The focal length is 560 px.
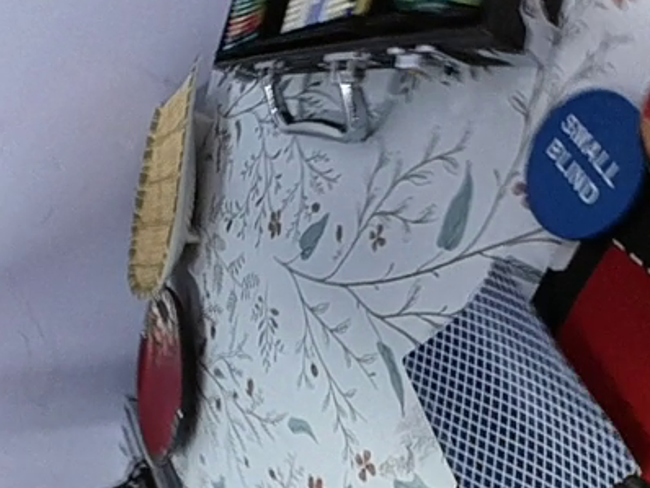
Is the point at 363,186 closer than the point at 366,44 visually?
No

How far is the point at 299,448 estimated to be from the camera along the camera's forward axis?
285 mm

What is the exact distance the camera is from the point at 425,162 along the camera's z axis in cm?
23.0

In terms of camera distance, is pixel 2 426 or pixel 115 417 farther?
pixel 115 417

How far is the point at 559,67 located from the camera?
174mm

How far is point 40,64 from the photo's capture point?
20.01 inches

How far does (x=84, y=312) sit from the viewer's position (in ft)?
1.974

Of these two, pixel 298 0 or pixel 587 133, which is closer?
pixel 587 133

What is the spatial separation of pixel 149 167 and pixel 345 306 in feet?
1.226

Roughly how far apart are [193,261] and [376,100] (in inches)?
10.60

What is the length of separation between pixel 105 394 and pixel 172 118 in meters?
0.348

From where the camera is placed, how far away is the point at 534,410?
15.3cm

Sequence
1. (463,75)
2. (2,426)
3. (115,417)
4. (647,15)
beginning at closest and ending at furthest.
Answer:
1. (647,15)
2. (463,75)
3. (2,426)
4. (115,417)

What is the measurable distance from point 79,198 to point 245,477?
372 mm

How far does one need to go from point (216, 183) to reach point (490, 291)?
0.321 metres

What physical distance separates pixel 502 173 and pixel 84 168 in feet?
1.622

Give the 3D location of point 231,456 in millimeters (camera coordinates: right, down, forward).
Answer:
(-66, 145, 360)

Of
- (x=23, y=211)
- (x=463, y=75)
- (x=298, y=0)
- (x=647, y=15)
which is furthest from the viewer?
(x=23, y=211)

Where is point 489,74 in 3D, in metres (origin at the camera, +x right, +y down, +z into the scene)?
(0.064, -0.067, 0.205)

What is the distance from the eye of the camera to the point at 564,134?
165 mm

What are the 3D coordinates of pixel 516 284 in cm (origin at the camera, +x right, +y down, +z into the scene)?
(6.1, 1.3, 17.1)

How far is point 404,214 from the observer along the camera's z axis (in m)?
0.239

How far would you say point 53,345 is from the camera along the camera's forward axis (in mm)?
592
